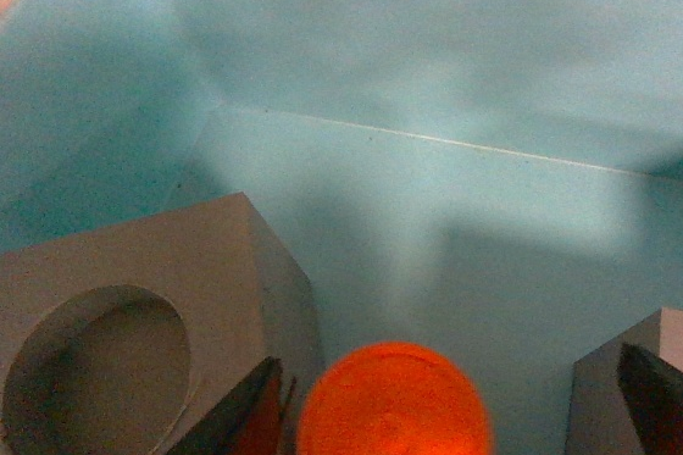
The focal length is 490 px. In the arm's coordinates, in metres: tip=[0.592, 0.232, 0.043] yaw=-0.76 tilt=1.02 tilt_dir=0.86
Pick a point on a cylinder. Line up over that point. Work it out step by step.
Cylinder: at (393, 434)
Spot straight below the gripper: (428, 381)
Gap right in the picture ~ -0.008 m
Gap up in the picture ~ -0.012 m
Picture right, in the arm's axes = (cos(yaw), sin(yaw)) = (cos(-0.76), sin(-0.76)) = (0.725, -0.689)
Picture up, in the arm's axes = (-sin(yaw), cos(yaw)) = (0.689, 0.725)
Move = gap right * picture right + gap up * picture up = -0.008 * (0.725, -0.689) + (-0.012) * (0.689, 0.725) = (-0.014, -0.003) m
Target = tip + move = (0.592, 0.232) + (-0.014, -0.003) = (0.578, 0.229) m
Length of the move = sqrt((-0.014)**2 + (-0.003)**2) = 0.014 m
Lined up before the move (within 0.02 m)? 0.014 < 0.02, so yes
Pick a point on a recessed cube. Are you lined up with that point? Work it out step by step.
Recessed cube: at (123, 345)
Spot straight below the gripper: (428, 381)
Gap right in the picture ~ -0.086 m
Gap up in the picture ~ 0.014 m
Picture right, in the arm's axes = (cos(yaw), sin(yaw)) = (cos(-0.76), sin(-0.76)) = (0.725, -0.689)
Picture up, in the arm's axes = (-sin(yaw), cos(yaw)) = (0.689, 0.725)
Move = gap right * picture right + gap up * picture up = -0.086 * (0.725, -0.689) + 0.014 * (0.689, 0.725) = (-0.053, 0.069) m
Target = tip + move = (0.592, 0.232) + (-0.053, 0.069) = (0.539, 0.301) m
Length of the move = sqrt((-0.053)**2 + 0.069**2) = 0.087 m
Lined up (within 0.02 m)? 0.087 >= 0.02, so no
